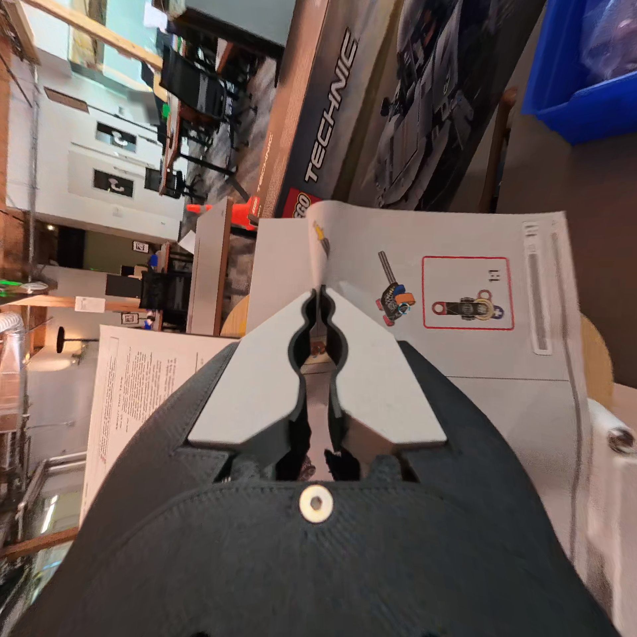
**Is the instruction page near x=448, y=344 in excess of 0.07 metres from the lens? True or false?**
True

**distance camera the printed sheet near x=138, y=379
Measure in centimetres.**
22.5

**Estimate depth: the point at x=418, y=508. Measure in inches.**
1.9

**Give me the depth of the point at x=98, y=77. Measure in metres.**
4.848

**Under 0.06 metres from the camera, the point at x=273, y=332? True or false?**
False

